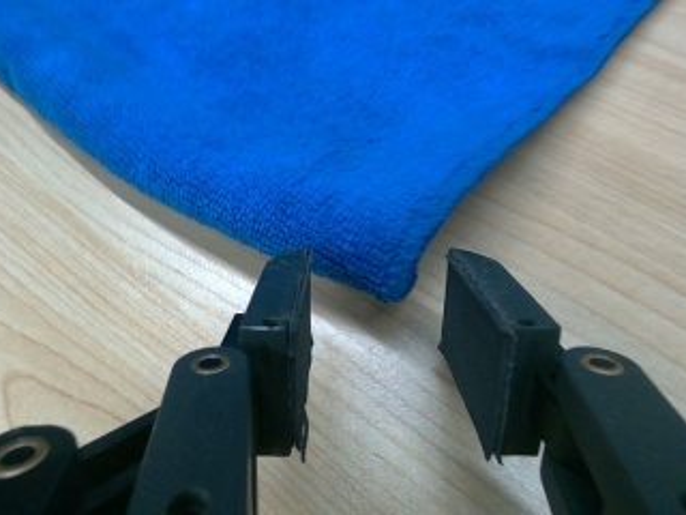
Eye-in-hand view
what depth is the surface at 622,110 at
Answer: Close to 150 millimeters.
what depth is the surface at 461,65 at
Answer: Close to 162 millimeters.
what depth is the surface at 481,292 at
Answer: Close to 81 millimeters.
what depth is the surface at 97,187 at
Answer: Close to 156 millimeters.
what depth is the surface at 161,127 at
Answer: Close to 151 millimeters.
